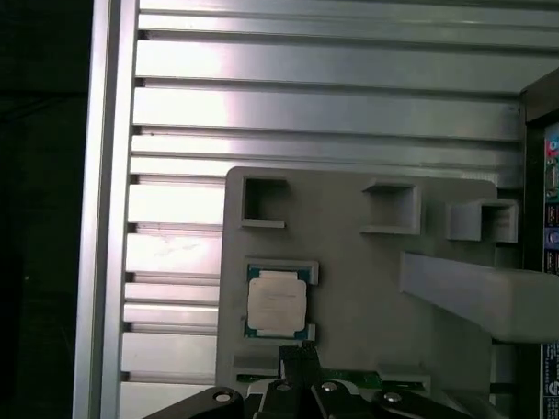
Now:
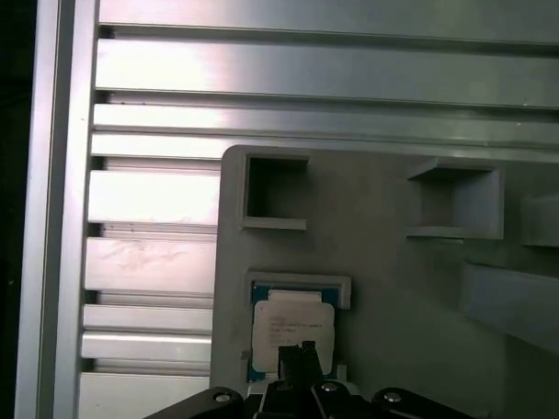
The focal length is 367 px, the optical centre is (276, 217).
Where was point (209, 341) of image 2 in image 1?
[216, 309]
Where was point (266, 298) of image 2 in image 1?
[257, 276]
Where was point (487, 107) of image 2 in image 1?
[421, 137]
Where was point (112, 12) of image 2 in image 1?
[145, 67]
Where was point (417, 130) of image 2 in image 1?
[369, 154]
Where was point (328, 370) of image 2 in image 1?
[302, 328]
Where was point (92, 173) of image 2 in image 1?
[130, 186]
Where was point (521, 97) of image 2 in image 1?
[446, 130]
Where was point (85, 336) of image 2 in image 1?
[125, 306]
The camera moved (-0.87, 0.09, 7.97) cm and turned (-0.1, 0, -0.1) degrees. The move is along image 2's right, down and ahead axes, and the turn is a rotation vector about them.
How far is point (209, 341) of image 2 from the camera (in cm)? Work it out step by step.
Same point in image 1: (216, 309)
Lens distortion: small
Corrected for the turn = (216, 309) rotated by (0.1, 0, 0.1) degrees = (216, 308)
Parallax in y = 308 − 341 = -33 px
Pixels from centre = 308 − 217 = 91 px
Depth = (focal length × move down − pixels from centre × move ahead) ÷ parallax = (367 × 0.09 − 91 × 7.97) ÷ (-33) = (33.03 − 725.27) ÷ (-33) = -692.24 ÷ (-33) = 21.0 cm
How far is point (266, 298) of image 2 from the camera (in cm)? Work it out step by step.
Same point in image 1: (257, 276)
Lens distortion: small
Corrected for the turn = (257, 276) rotated by (0.1, 0, 0.1) degrees = (257, 275)
Parallax in y = 275 − 298 = -23 px
Pixels from centre = 275 − 217 = 58 px
Depth = (focal length × move down − pixels from centre × move ahead) ÷ parallax = (367 × 0.09 − 58 × 7.97) ÷ (-23) = (33.03 − 462.26) ÷ (-23) = -429.23 ÷ (-23) = 18.7 cm
